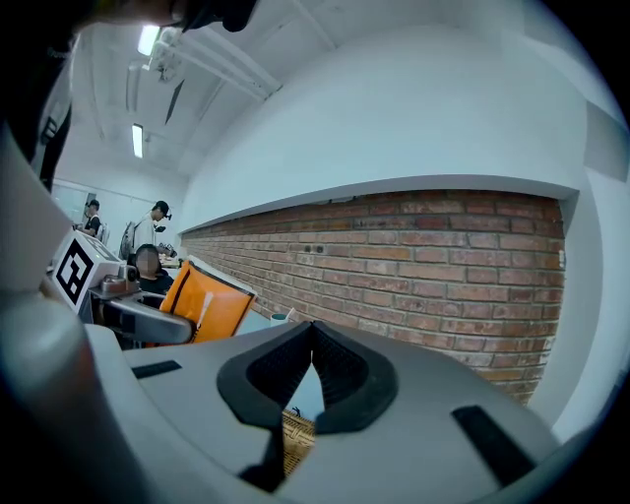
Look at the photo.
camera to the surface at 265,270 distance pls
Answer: That's 889 mm.
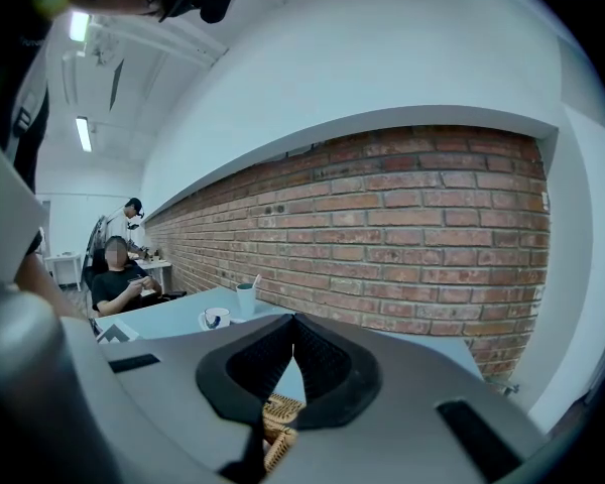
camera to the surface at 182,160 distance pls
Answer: That's 927 mm.
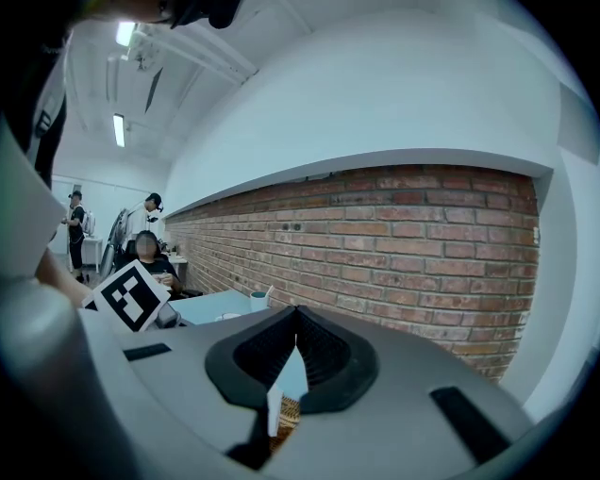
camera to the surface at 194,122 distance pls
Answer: That's 1776 mm.
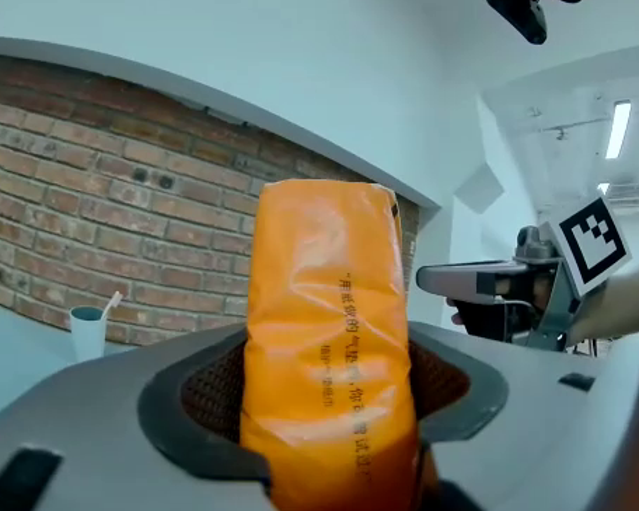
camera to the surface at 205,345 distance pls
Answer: That's 83 mm.
